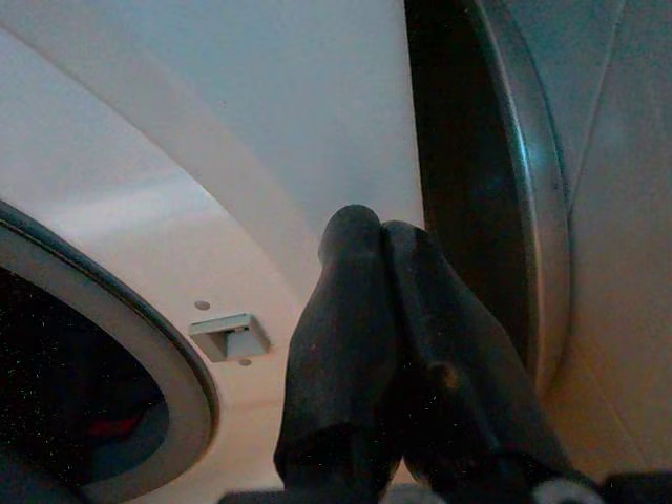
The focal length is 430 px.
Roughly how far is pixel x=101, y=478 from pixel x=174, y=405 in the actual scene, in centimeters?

12.9 centimeters

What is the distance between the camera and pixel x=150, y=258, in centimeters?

17.7 centimeters

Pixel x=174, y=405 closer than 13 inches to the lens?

yep

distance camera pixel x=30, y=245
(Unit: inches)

6.5 inches

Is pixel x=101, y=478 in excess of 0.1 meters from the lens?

yep

